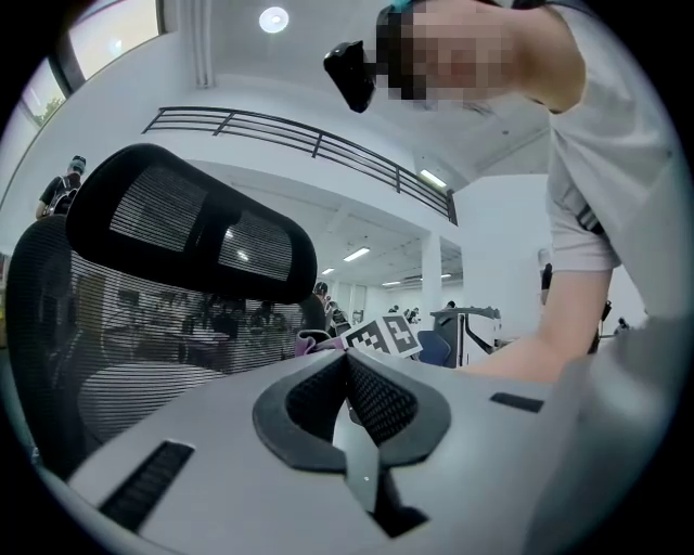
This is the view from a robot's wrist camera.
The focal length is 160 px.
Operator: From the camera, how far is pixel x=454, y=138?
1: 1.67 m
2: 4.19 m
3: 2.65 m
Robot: 3
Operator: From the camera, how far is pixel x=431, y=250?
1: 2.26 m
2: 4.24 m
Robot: 1
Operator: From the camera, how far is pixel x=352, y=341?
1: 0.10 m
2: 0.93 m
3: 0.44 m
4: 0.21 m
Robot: 4
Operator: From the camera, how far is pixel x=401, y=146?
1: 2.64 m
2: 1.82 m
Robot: 1
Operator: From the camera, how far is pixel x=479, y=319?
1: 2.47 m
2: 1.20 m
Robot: 2
